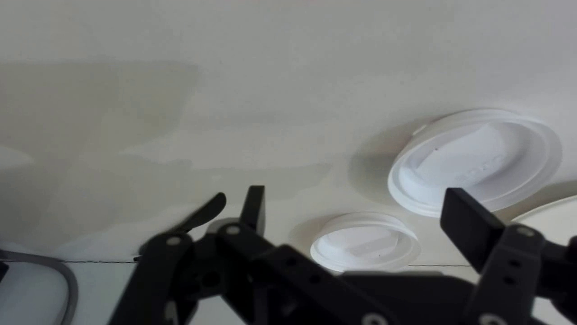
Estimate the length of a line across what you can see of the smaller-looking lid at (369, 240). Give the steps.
True size ≈ 8.8 cm
Edge pixels: (312, 243), (418, 239)
Apparent size = sqrt((418 - 312)^2 + (243 - 239)^2) = 106 px
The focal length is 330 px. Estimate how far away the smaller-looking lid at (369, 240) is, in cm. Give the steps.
Depth = focal length * true size / apparent size = 330 * 8.8 / 106 = 27.4 cm
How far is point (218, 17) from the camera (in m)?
0.150
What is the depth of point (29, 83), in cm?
18.8
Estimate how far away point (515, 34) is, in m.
0.145
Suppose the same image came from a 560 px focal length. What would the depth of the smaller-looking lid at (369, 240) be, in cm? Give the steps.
Depth = focal length * true size / apparent size = 560 * 8.8 / 106 = 46.5 cm
